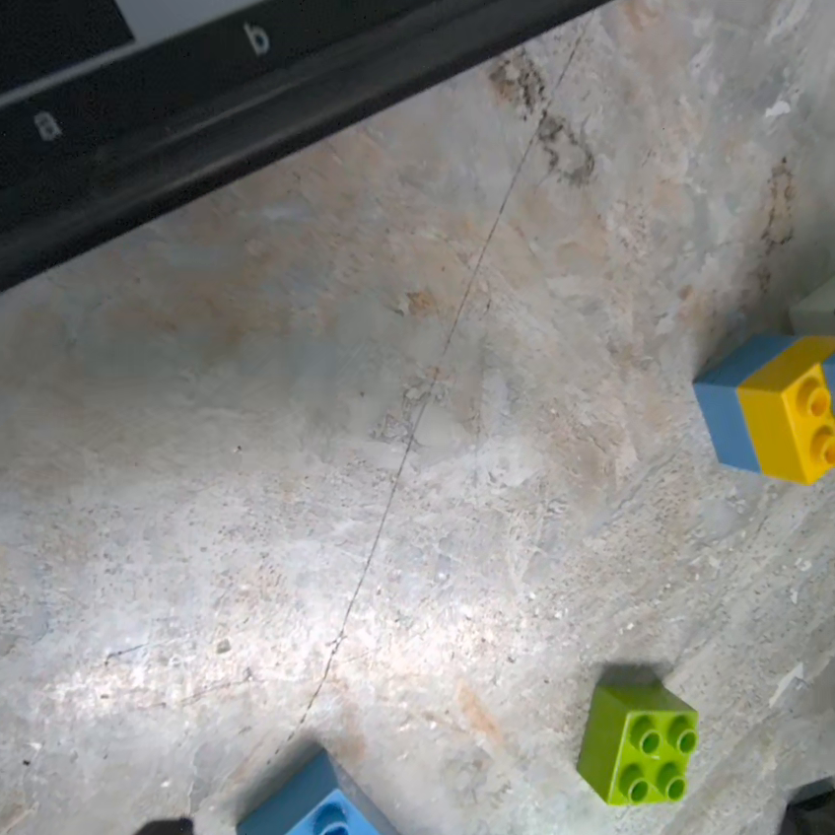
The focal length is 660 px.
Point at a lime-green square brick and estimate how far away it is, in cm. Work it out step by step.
Location: (642, 727)
Edge pixels: (584, 733), (690, 756)
Apparent size = √((690 - 584)² + (756 - 733)²) = 108 px
True size ≈ 3.6 cm
Depth = focal length × true size / apparent size = 660 × 3.6 / 108 = 22.0 cm
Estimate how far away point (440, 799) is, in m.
0.214
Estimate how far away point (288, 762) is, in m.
0.191
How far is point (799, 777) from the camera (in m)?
0.287
